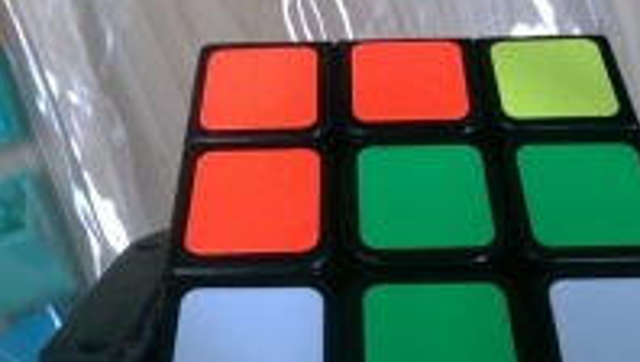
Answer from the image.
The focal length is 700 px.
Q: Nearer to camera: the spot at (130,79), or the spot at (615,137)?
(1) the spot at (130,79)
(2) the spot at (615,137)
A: 2
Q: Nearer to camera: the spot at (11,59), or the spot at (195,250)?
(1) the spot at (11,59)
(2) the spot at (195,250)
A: 2
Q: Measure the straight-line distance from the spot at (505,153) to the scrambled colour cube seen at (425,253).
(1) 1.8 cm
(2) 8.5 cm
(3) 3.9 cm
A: 1
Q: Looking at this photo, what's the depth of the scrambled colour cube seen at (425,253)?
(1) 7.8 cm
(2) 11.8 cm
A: 1
